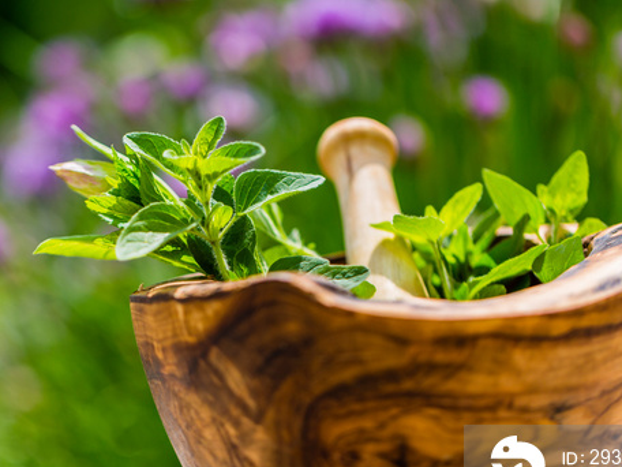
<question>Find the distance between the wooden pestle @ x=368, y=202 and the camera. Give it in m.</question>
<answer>~0.390 m</answer>
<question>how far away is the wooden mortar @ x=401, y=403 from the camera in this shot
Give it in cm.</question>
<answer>~29.3 cm</answer>
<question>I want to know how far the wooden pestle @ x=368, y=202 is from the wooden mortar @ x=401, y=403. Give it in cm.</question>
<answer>~10.7 cm</answer>
